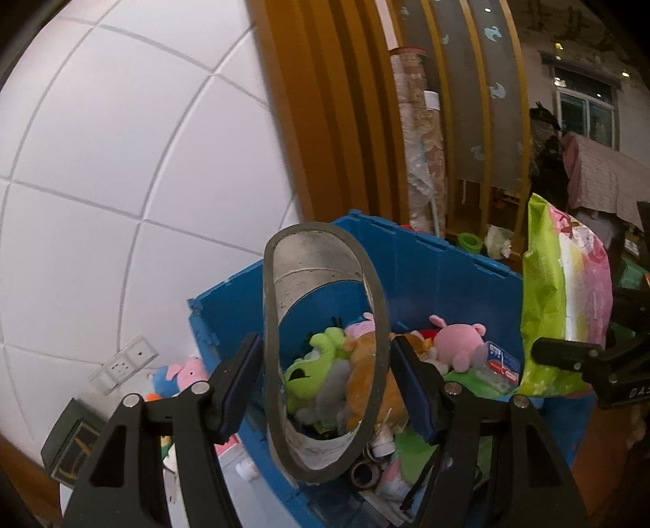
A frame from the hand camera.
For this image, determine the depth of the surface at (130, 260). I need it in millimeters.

Approximately 480 millimeters.

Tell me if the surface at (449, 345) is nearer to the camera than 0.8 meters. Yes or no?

Yes.

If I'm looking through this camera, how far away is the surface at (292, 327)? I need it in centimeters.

Approximately 56.2 centimeters.

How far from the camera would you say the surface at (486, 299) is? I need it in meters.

Approximately 0.347 meters.

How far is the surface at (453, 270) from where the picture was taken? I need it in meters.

Approximately 0.386 meters.

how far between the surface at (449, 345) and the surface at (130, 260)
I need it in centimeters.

Approximately 71.6 centimeters.

